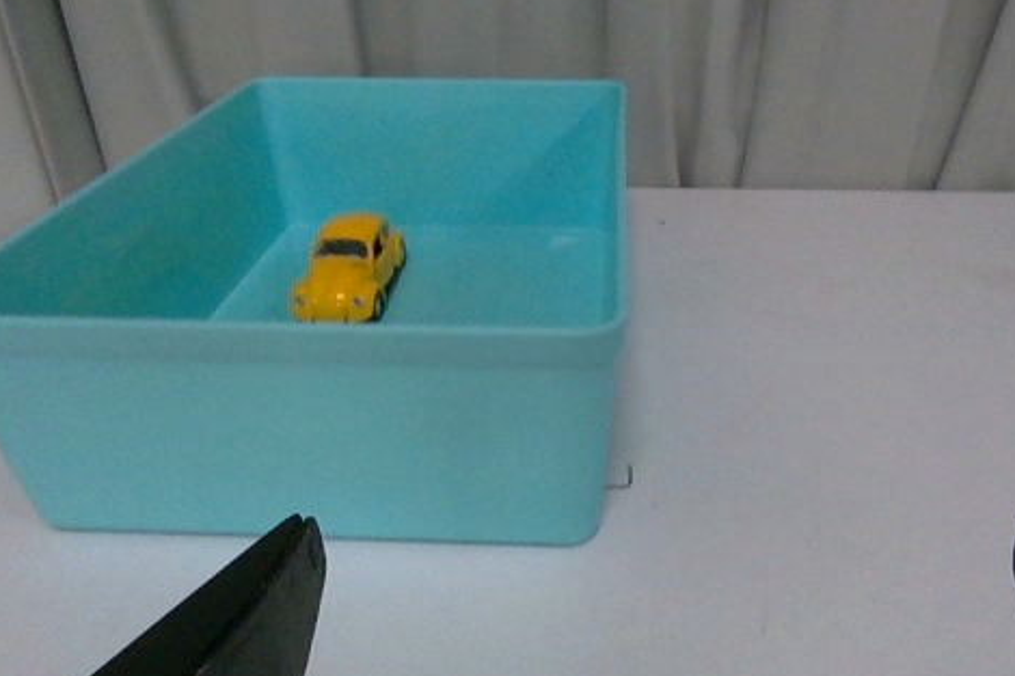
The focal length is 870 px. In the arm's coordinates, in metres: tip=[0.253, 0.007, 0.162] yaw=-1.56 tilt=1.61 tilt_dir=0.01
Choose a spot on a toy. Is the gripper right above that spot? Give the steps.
Toy: pixel (359, 251)
Where the gripper would land: below the picture
Error right in the picture ≈ -0.133 m
Error up in the picture ≈ 0.390 m
Picture right, in the arm's axes = (cos(yaw), sin(yaw)) = (cos(-1.56), sin(-1.56)) = (0.011, -1.000)
Picture up, in the arm's axes = (-sin(yaw), cos(yaw)) = (1.000, 0.011)
Move = error right × picture right + error up × picture up = -0.133 × (0.011, -1.000) + 0.390 × (1.000, 0.011) = (0.389, 0.137) m
Target = tip + move = (0.253, 0.007) + (0.389, 0.137) = (0.642, 0.144) m
Length of the move = √(0.389² + 0.137²) = 0.412 m
Lined up (within 0.02 m)? 0.412 ≥ 0.02, so no
